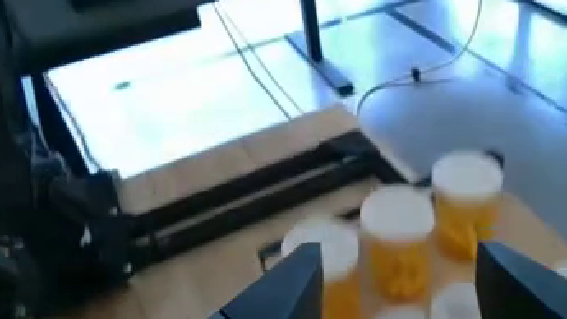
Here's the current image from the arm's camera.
I need the width of the white cap at 396,206.
Answer:
About 4.4 cm.
What's the depth of the white cap at 396,206 in this frame?
Answer:
About 32.8 cm.
